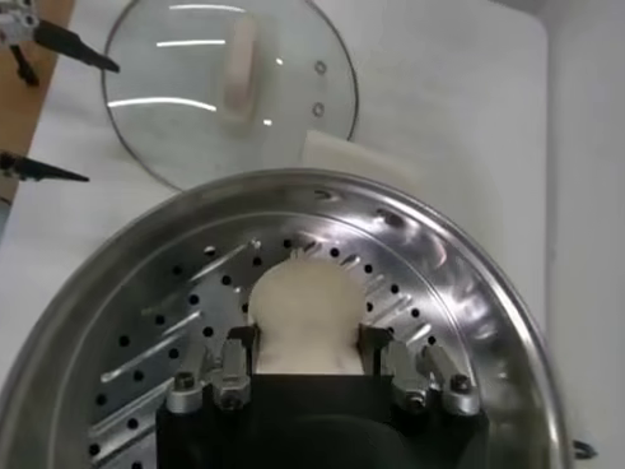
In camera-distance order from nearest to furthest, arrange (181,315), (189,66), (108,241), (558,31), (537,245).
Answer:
(108,241)
(181,315)
(189,66)
(537,245)
(558,31)

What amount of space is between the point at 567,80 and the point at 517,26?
0.104 meters

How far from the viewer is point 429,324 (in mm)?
280

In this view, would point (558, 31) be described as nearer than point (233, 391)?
No

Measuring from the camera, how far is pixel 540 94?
57.5 cm

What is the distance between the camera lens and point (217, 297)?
0.267m

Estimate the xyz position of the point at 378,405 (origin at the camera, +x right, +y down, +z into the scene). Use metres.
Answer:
(0.023, 0.060, 0.148)

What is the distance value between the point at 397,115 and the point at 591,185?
0.760 ft

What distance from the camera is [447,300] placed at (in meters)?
0.271

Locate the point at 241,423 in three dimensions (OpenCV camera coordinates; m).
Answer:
(-0.023, 0.061, 0.134)

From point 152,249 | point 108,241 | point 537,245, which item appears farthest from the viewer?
point 537,245

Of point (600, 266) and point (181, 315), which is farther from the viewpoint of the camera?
point (600, 266)

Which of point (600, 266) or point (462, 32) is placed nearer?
point (600, 266)

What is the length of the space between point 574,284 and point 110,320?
485 mm

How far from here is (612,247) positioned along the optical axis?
0.453 metres

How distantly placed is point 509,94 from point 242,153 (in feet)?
1.188

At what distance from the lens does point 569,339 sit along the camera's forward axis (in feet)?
1.592

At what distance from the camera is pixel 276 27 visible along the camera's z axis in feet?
1.613

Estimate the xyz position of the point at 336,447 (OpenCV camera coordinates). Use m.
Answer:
(0.007, 0.063, 0.124)

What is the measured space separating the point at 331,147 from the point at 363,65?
0.295m

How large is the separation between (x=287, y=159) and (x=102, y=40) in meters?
0.237

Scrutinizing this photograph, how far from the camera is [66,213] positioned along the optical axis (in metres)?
0.396

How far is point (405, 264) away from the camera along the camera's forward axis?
0.889 feet
